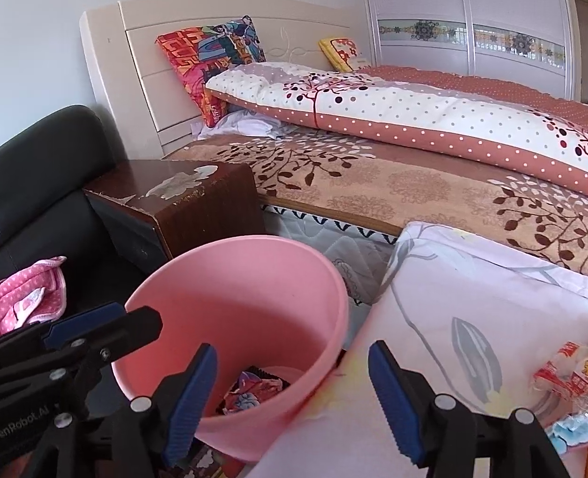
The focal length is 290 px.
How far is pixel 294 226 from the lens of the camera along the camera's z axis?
52.1 centimetres

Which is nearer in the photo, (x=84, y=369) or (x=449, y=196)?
(x=84, y=369)

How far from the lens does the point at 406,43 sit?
197.8 cm

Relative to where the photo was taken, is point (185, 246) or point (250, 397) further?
point (185, 246)

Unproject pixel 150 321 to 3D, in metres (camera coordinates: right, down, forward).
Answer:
(-0.073, 0.040, 0.129)

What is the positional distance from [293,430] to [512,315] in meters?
0.232

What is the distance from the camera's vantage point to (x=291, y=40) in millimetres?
1220

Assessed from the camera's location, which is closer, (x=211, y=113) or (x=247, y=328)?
(x=247, y=328)

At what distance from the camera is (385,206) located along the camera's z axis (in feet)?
1.350

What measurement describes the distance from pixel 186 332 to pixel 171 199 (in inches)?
7.20

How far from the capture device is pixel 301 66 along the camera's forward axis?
82.1 cm

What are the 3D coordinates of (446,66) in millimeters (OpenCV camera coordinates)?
(1263, -1506, 1880)

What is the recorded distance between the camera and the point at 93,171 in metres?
0.655

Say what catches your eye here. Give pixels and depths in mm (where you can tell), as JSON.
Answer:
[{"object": "pink plastic bucket", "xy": [227, 293], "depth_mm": 357}, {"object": "pink dotted cloth", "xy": [6, 293]}, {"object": "white flowered sheet", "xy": [462, 331], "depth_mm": 221}]

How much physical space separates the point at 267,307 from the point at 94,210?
579 mm

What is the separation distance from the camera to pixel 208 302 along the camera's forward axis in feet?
1.144

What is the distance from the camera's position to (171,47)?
28.31 inches

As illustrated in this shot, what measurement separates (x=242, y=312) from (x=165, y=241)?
0.141 meters
